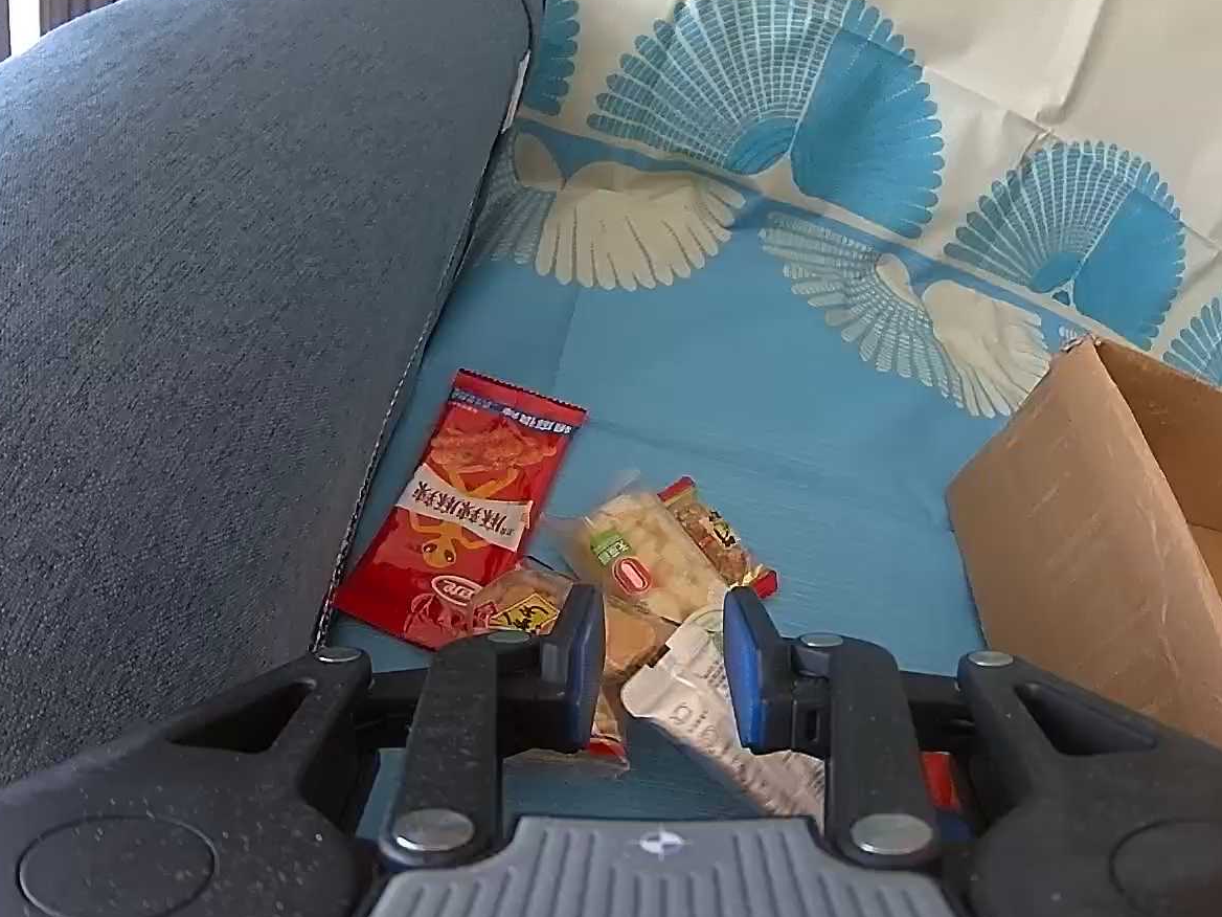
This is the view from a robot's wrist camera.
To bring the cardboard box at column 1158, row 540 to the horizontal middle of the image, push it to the left.
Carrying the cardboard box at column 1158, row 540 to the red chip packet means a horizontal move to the left in the frame.
